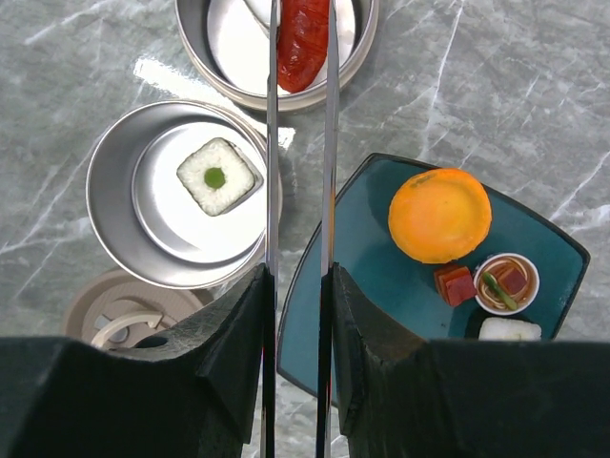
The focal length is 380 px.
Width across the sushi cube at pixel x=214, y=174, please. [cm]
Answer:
around 4.0 centimetres
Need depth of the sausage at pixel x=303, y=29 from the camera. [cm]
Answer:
around 21.2 centimetres
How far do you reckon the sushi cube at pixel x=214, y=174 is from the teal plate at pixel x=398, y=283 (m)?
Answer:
around 0.147 metres
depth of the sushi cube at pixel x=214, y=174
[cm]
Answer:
around 23.9 centimetres
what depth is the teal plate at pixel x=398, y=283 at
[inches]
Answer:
around 10.5 inches
